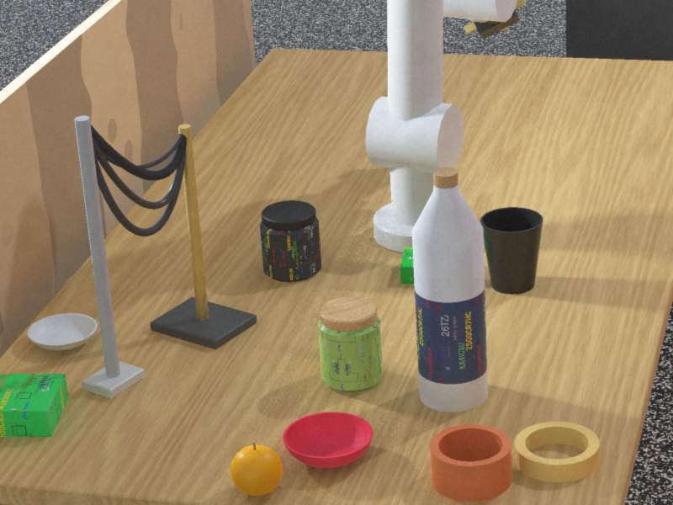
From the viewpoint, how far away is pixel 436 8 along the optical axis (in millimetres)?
2733

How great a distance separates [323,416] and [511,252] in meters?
0.449

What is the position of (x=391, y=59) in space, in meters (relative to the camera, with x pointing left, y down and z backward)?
(-0.080, -0.282, -2.767)

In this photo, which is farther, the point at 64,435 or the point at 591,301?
the point at 591,301

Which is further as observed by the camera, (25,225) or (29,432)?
(25,225)

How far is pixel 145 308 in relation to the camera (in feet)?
8.930

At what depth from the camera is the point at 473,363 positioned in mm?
2381

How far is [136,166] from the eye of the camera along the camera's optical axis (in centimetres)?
246.0

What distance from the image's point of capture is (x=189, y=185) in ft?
8.389

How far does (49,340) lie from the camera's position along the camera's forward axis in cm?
263.9

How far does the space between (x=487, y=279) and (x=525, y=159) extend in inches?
18.07

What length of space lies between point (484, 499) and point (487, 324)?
448 millimetres

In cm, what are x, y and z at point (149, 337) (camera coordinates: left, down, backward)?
(26.1, 11.9, -263.7)

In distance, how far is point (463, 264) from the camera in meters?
2.318

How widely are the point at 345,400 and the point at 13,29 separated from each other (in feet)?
12.669

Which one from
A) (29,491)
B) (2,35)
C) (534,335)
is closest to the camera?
(29,491)

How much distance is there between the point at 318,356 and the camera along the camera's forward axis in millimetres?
2559
